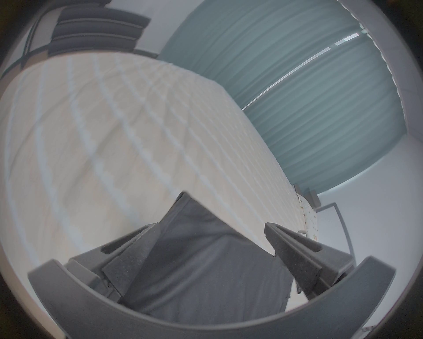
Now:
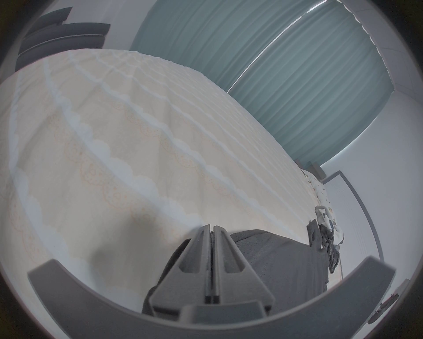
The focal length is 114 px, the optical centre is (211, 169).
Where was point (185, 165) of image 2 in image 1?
[188, 172]
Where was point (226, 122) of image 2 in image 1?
[227, 143]
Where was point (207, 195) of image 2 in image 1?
[196, 191]
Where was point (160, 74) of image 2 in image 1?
[186, 94]
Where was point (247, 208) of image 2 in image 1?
[219, 206]
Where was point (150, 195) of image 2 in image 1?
[169, 183]
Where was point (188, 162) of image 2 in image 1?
[190, 171]
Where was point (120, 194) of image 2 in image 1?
[156, 180]
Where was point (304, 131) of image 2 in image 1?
[308, 159]
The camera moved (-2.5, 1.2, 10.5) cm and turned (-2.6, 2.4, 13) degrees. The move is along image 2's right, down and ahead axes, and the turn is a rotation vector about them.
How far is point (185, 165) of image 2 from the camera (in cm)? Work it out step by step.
In image 1: (188, 172)
Lens distortion: small
Corrected for the turn = (188, 172) rotated by (2.6, -2.4, -13) degrees = (184, 173)
Disparity in y = 173 - 165 = 8 px, too small to triangulate
Estimated depth: about 13.0 cm
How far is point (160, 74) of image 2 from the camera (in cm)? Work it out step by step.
In image 1: (186, 94)
Lens distortion: too large to triangulate
Estimated depth: about 27.2 cm
